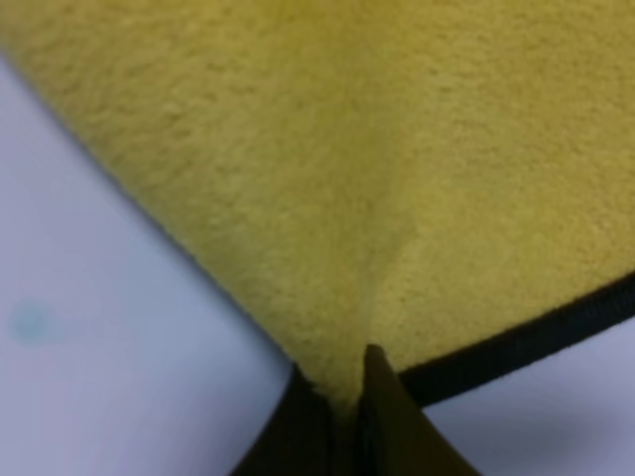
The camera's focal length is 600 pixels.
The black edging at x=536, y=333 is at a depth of 4.9 inches.
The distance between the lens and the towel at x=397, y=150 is 4.5 inches.
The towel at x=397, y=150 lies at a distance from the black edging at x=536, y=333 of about 1.9 inches.
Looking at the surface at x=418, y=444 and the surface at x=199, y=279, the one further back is the surface at x=199, y=279.
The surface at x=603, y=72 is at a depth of 4.6 inches.
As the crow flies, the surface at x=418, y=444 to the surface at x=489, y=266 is 1.9 inches.
